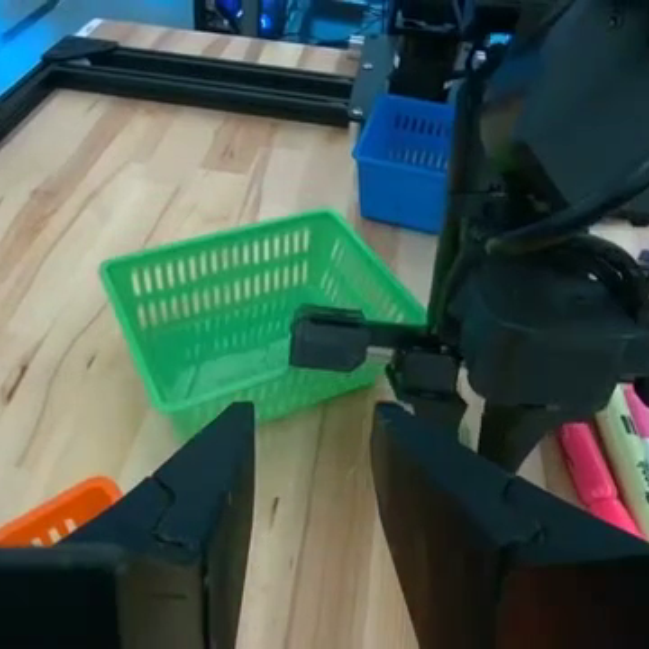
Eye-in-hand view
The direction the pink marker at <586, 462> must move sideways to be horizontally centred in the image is left.
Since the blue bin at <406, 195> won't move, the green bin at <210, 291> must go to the right in the image to meet it.
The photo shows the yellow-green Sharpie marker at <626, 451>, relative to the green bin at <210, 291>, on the right.
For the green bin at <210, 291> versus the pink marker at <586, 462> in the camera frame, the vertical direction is up.
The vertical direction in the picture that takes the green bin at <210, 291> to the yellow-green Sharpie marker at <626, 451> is down.
